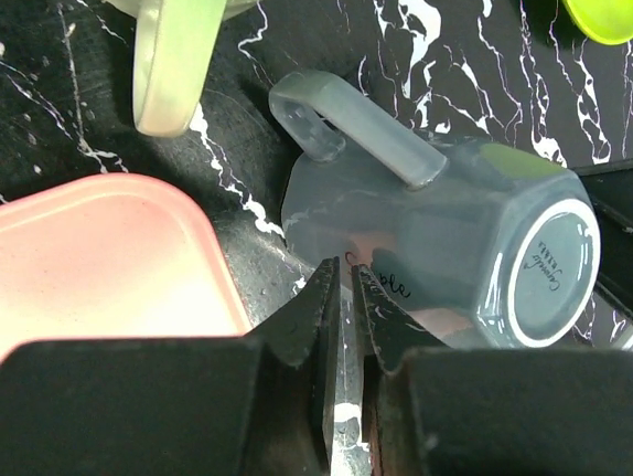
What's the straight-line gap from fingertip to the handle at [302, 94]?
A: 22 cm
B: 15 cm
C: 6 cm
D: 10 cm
C
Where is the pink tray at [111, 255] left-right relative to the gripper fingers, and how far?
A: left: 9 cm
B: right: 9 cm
A
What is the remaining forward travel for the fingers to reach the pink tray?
1 cm
